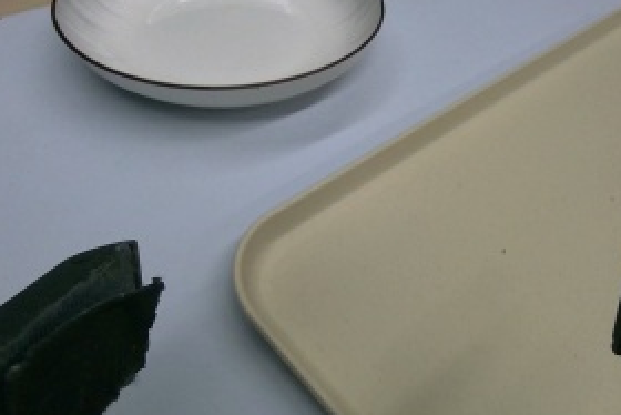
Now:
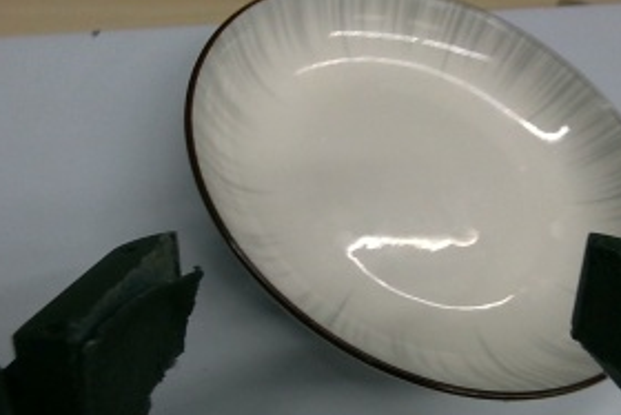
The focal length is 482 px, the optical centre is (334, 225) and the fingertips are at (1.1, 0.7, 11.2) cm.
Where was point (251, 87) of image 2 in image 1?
[102, 12]
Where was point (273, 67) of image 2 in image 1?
out of view
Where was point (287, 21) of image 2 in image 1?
out of view
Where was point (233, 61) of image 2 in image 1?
out of view
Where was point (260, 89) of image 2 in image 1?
[108, 13]
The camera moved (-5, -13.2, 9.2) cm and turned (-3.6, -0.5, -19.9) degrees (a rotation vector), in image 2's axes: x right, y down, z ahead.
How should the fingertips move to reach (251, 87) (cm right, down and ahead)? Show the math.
Match in image 1: (102, 12)
Lens distortion: small
With the camera's turn undone = (102, 12) rotated by (3.6, 0.5, 19.9) degrees = (193, -93)
Shift in y = -93 - 87 = -180 px
Pixels from centre = -93 - 225 = -318 px
Depth = (focal length * move down - pixels from centre * move ahead) / shift = (482 * (-13.2) - (-318) * 9.2) / (-180) = (-6362.4 - (-2925.6)) / (-180) = -3436.8 / (-180) = 19.1 cm
Right of the camera = (x - centre x) * depth / focal length = (251 - 334) * 19.1 / 482 = -3.3 cm
Down from the camera = (y - centre y) * depth / focal length = (87 - 225) * 19.1 / 482 = -5.5 cm
Offset = (right, down, depth) - fingertips = (-3.3, -5.5, 19.1) - (1.1, 0.7, 11.2) = (-4.4, -6.2, 7.9) cm
Between the fingers? no
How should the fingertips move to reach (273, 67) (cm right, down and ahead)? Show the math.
Match in image 1: out of view, so can't triangulate
Estimated depth ≈ 19.3 cm
Right of the camera = (x - centre x) * depth / focal length = (273 - 334) * 19.3 / 482 = -2.4 cm
Down from the camera = (y - centre y) * depth / focal length = (67 - 225) * 19.3 / 482 = -6.3 cm
Offset = (right, down, depth) - fingertips = (-2.4, -6.3, 19.3) - (1.1, 0.7, 11.2) = (-3.5, -7.0, 8.1) cm
Between the fingers? no
